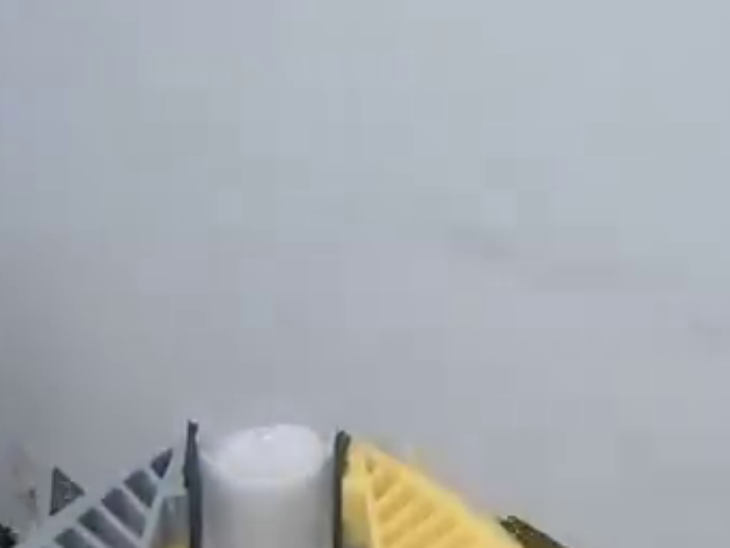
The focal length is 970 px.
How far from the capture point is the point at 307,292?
89.2 centimetres

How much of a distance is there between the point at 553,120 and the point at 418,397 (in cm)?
26.0

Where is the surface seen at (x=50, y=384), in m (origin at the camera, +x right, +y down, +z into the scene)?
(-0.415, 0.145, 1.264)

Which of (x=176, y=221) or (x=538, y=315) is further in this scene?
(x=176, y=221)

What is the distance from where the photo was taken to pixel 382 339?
83.2 cm

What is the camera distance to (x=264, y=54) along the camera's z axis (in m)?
0.89

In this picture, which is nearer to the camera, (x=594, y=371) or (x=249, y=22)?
(x=594, y=371)

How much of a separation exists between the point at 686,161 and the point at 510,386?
21.7 centimetres

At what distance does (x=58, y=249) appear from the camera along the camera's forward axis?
1203 mm

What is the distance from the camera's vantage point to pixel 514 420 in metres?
0.75

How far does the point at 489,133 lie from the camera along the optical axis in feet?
2.38

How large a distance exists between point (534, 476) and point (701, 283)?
0.669ft

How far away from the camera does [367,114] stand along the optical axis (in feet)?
2.65

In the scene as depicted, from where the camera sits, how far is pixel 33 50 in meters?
1.18

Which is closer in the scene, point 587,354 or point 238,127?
point 587,354

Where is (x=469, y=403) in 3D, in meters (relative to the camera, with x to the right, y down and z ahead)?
(0.083, 0.103, 0.773)

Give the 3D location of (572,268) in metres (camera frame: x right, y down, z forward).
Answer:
(0.145, -0.004, 0.691)

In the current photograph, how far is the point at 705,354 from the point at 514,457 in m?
0.18

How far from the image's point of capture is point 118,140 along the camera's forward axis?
42.39 inches

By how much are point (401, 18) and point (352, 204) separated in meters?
0.16

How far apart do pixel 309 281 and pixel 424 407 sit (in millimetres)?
165

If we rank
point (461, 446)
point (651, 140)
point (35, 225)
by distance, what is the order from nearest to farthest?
point (651, 140)
point (461, 446)
point (35, 225)

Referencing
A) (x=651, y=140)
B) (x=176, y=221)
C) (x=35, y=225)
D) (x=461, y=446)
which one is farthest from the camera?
(x=35, y=225)
